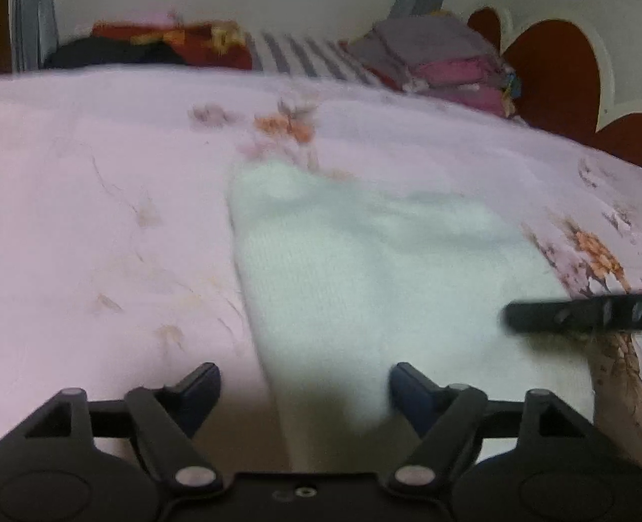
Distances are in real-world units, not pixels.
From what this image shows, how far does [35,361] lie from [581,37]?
69.51 inches

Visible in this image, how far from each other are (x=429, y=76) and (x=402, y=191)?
119.2 cm

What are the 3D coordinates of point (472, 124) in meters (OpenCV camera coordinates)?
(0.217, -0.197, 0.479)

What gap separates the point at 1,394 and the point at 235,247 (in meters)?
0.146

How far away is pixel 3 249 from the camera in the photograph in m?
0.162

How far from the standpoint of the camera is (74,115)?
267 millimetres

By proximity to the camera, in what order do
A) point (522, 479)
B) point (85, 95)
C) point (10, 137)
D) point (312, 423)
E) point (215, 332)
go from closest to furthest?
point (522, 479)
point (312, 423)
point (215, 332)
point (10, 137)
point (85, 95)

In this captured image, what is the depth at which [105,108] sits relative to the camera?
11.13 inches

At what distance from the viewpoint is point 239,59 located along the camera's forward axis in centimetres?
94.3

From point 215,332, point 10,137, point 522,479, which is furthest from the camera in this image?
point 10,137

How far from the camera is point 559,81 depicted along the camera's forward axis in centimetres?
118.6

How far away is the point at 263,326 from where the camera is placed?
0.173m

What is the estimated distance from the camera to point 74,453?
0.186ft

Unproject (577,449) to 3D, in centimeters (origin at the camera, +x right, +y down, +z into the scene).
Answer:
(5.8, 4.0, 6.0)

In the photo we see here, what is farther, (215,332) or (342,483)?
(215,332)

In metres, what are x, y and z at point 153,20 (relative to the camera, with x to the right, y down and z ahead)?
(-0.717, -1.070, 1.263)

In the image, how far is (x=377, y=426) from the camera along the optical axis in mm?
148

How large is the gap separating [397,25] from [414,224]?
160.5 centimetres

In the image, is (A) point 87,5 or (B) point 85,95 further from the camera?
(A) point 87,5

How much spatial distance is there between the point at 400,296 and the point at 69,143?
0.273 metres

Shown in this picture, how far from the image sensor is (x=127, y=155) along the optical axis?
0.246 m

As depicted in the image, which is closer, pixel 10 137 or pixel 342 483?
pixel 342 483

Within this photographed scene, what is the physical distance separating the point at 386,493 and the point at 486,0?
2164mm
